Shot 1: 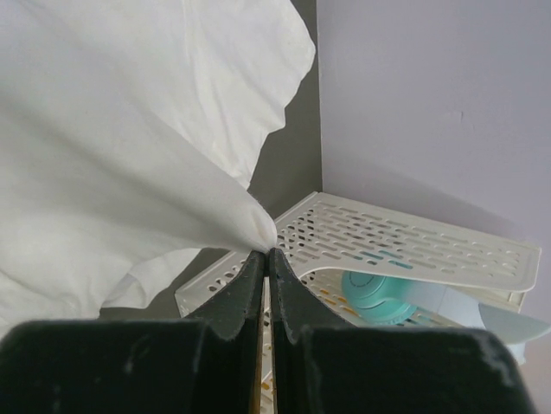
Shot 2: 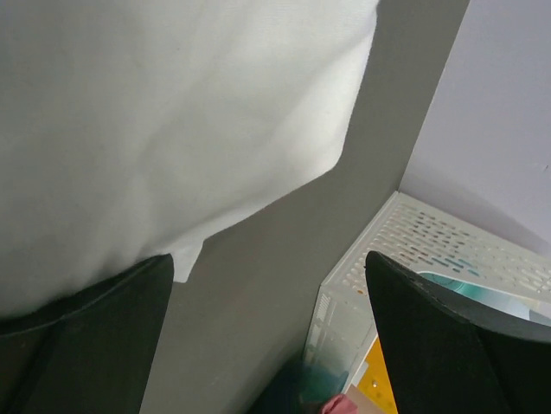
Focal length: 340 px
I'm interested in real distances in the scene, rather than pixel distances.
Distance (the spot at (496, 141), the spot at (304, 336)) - 16 inches
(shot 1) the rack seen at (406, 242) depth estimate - 15 inches
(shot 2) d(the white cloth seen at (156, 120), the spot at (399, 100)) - 12 inches
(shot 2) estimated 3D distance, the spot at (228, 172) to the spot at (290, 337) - 14 inches
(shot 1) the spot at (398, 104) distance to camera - 15 inches
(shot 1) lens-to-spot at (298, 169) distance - 18 inches
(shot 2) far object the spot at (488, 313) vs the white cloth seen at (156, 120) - the white cloth seen at (156, 120)
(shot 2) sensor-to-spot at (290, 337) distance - 17 inches
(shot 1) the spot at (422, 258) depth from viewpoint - 14 inches
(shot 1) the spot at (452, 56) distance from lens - 13 inches
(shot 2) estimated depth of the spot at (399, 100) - 14 inches
